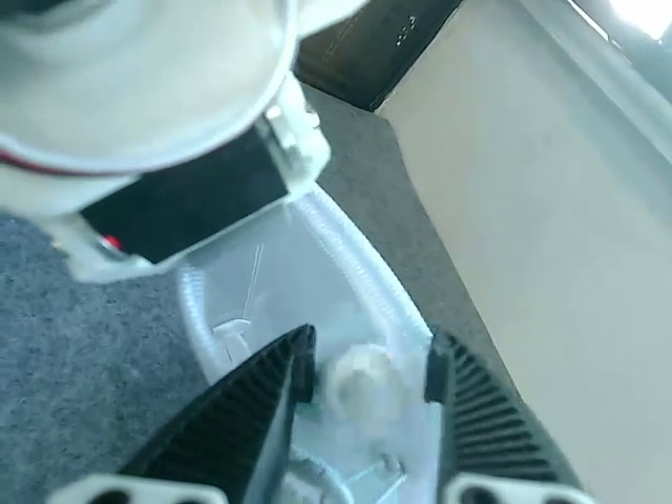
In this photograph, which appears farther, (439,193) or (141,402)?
(439,193)

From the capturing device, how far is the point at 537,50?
54.4 centimetres

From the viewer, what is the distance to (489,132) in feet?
1.933

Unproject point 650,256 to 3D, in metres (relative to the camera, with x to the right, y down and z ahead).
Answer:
(0.278, 0.004, 0.439)

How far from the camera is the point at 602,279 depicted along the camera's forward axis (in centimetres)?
47.4

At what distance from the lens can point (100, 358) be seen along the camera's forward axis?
245 millimetres

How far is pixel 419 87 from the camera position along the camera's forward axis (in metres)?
0.684

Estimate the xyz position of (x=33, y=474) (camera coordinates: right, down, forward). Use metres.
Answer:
(-0.137, 0.096, 0.203)

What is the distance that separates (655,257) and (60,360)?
18.51 inches

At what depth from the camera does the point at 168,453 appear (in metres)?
0.083

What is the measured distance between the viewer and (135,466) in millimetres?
79

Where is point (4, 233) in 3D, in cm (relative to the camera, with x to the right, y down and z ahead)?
(-18.2, -1.0, 25.0)

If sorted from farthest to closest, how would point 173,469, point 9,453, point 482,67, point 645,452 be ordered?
point 482,67 > point 645,452 > point 9,453 > point 173,469

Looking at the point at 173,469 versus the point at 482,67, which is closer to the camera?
the point at 173,469

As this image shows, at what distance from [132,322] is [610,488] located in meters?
0.459

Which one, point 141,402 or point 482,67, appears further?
point 482,67

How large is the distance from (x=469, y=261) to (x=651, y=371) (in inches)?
8.50

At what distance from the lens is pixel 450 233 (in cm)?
60.3

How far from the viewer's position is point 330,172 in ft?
1.551

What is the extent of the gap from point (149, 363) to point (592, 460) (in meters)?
0.429

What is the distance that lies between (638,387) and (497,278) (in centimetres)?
17.6

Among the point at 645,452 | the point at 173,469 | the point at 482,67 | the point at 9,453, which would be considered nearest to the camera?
the point at 173,469

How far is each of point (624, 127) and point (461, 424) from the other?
477 mm
